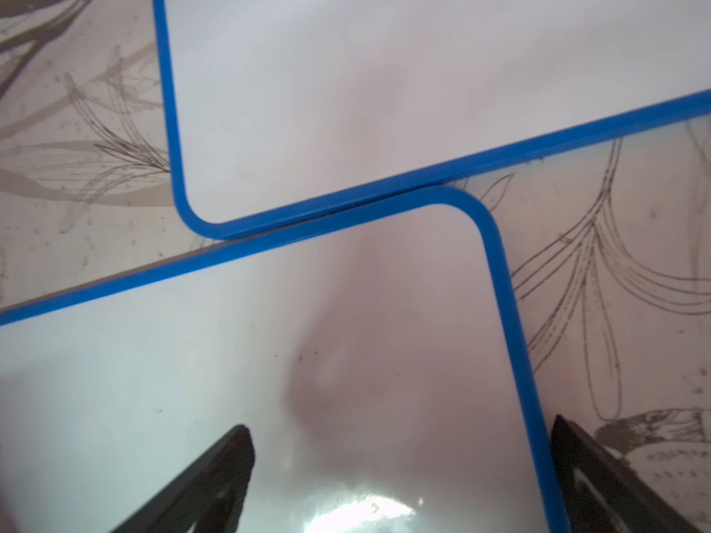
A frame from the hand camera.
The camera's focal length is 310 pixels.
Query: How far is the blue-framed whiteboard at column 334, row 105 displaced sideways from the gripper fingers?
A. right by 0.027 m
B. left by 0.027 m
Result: B.
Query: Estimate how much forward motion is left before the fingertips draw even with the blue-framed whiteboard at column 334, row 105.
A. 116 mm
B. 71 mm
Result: B.
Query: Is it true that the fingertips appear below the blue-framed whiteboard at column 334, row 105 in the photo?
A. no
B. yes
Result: B.
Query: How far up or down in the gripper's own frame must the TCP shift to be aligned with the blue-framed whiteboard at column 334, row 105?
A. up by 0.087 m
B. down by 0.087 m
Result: A.
